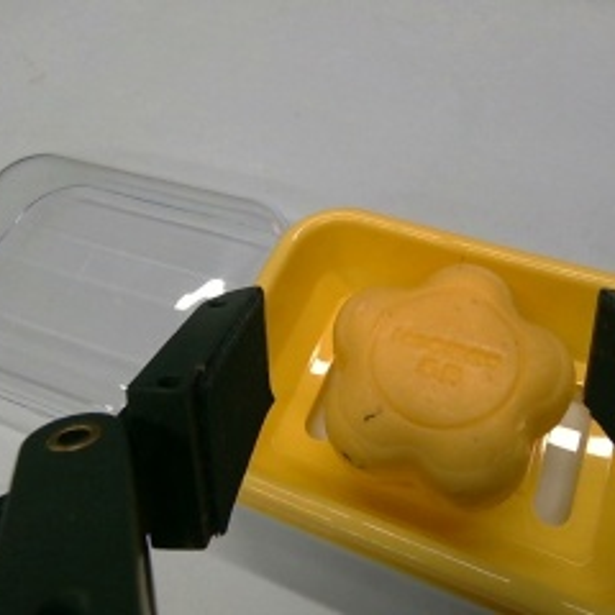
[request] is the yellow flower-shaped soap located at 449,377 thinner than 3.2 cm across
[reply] No
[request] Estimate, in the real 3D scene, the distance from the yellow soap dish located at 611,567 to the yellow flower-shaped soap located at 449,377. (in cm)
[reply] About 6.3 cm
